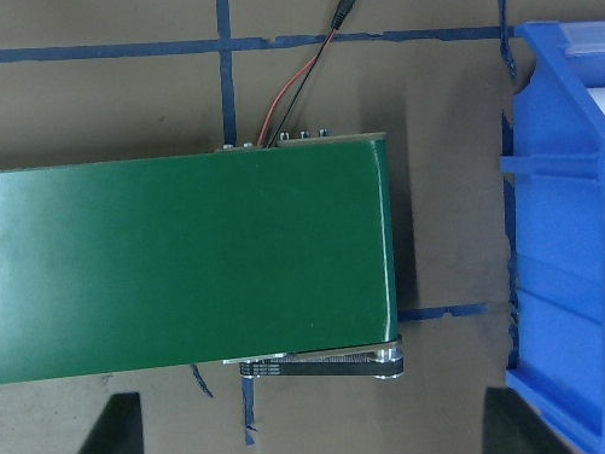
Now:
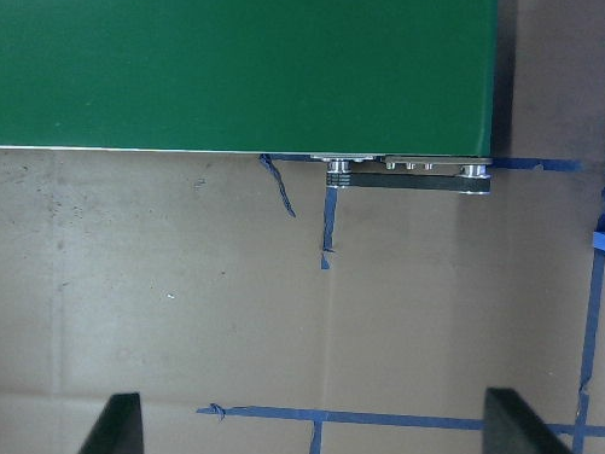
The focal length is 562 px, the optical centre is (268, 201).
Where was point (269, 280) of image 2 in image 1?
out of view
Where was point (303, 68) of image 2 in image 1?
[201, 276]
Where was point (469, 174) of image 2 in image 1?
[381, 358]
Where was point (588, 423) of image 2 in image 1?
out of view
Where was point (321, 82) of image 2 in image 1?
[222, 289]
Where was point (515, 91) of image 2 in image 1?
[416, 245]
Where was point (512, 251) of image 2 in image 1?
[432, 399]
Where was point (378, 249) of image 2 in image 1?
[302, 416]
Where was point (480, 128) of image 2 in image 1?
[386, 315]
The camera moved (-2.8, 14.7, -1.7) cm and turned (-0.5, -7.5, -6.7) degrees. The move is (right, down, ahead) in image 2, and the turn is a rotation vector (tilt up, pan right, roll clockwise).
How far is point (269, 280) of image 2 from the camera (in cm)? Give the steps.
In image 1: out of view, so can't triangulate
Estimated depth: about 51.0 cm
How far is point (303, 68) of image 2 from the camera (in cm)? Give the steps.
In image 1: (201, 276)
Lens distortion: small
Without the rotation = (201, 276) rotated by (0.5, 7.5, 6.7) degrees = (267, 266)
Disparity in y = 266 - 68 = 198 px
Pixels from centre = 266 - 201 = 65 px
Depth = (focal length * move down - pixels from centre * move ahead) / disparity = (562 * 14.7 - 65 * (-1.7)) / 198 = (8261.4 - (-110.5)) / 198 = 8371.9 / 198 = 42.3 cm
